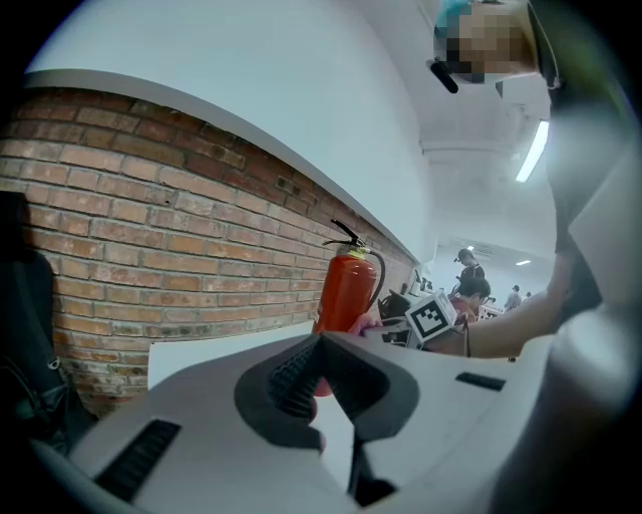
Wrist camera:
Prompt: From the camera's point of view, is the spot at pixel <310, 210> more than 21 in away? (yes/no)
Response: yes

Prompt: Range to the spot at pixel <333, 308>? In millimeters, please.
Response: around 365 mm

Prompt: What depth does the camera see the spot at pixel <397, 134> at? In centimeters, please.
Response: around 90.3 cm

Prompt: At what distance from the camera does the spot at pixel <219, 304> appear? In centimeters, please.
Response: around 46.4 cm

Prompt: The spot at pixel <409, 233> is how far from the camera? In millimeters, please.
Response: around 1513 mm

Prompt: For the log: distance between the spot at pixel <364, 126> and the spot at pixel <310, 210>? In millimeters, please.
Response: around 515 mm

